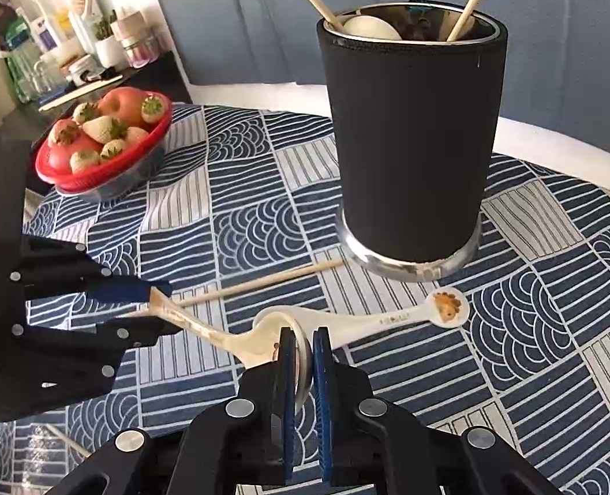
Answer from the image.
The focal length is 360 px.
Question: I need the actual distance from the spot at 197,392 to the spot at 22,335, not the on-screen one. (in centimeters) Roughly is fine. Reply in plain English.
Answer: Just about 12 cm.

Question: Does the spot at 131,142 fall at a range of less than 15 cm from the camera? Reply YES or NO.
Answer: NO

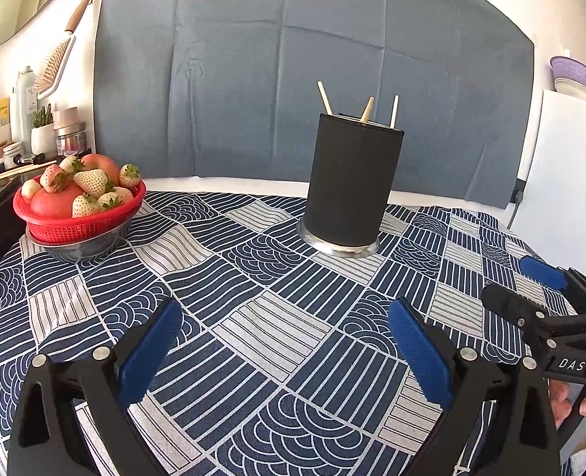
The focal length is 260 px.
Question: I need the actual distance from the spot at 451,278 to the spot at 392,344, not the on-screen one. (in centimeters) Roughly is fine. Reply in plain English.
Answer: Just about 16 cm.

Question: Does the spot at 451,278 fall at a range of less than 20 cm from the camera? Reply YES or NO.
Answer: NO

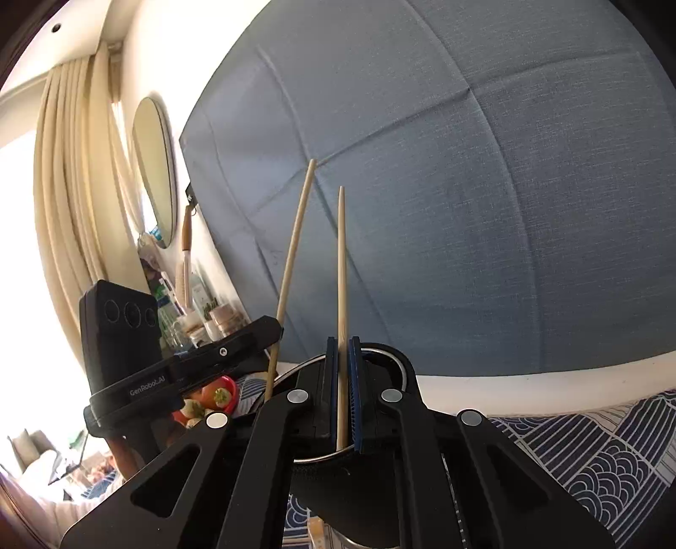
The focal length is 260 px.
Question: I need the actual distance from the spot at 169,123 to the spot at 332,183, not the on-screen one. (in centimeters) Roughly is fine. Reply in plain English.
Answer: Just about 61 cm.

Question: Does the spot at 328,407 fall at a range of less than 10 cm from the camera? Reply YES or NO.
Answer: YES

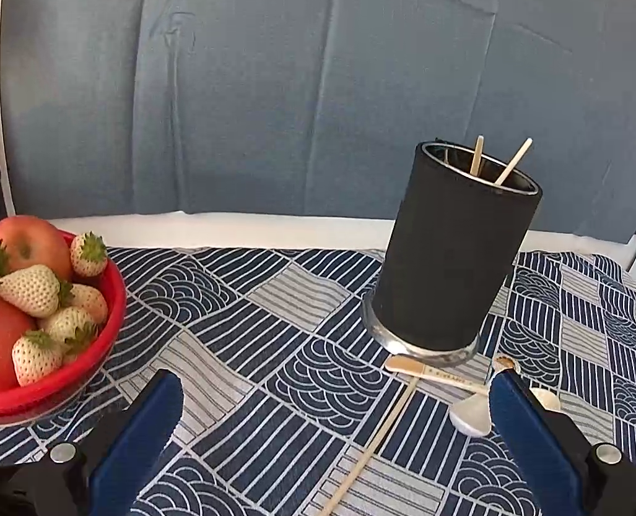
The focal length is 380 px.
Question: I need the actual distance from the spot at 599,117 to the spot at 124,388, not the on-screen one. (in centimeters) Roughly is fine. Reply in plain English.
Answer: Just about 73 cm.

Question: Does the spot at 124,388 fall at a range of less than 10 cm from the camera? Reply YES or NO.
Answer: NO

